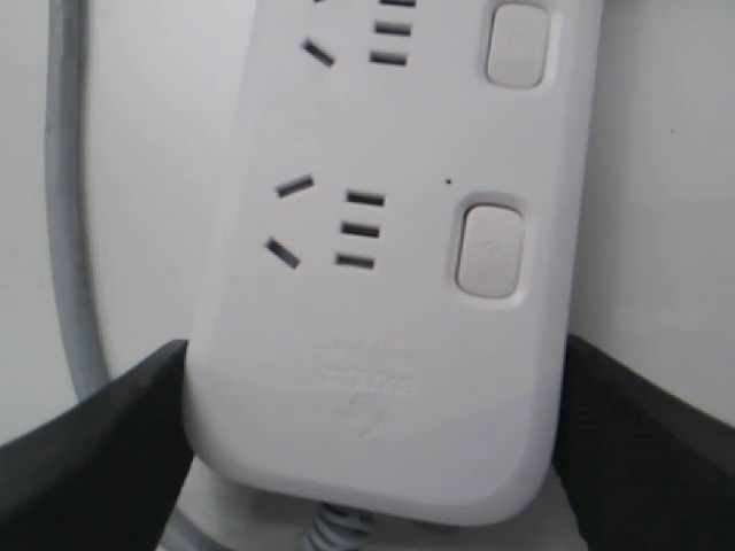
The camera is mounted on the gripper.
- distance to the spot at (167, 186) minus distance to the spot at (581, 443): 5cm
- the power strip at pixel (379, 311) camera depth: 10cm
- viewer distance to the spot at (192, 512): 14cm
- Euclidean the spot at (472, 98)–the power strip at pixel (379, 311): 4cm
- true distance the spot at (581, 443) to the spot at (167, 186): 11cm
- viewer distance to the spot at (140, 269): 15cm
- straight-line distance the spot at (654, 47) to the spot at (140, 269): 14cm
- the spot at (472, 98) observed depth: 11cm
